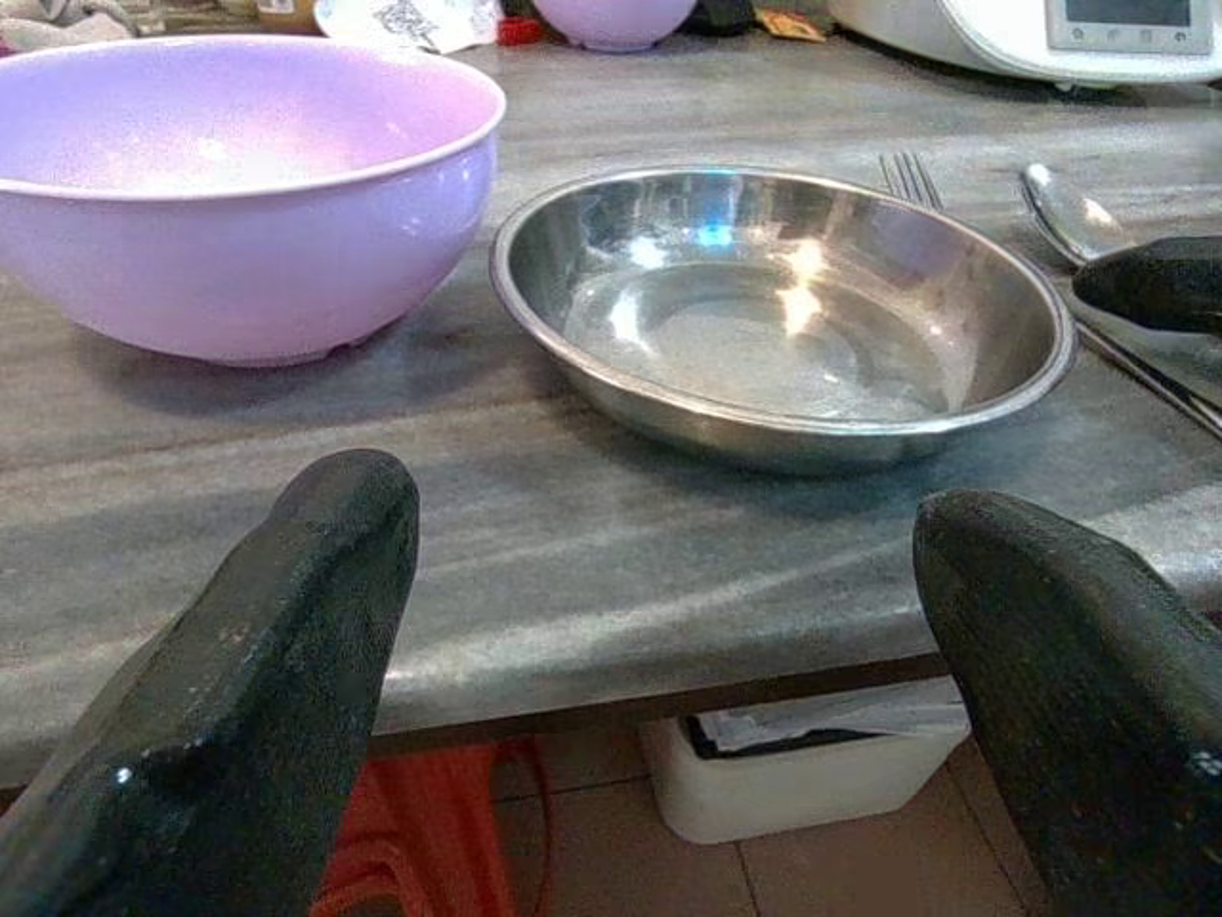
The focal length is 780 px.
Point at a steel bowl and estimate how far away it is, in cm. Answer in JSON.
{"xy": [760, 316], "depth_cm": 24.6}
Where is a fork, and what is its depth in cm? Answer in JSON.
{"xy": [905, 176], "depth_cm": 37.3}
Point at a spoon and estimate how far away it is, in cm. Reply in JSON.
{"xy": [1159, 285], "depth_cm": 22.4}
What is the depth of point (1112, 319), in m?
0.261
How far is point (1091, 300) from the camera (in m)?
0.255
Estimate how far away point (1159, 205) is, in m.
0.364
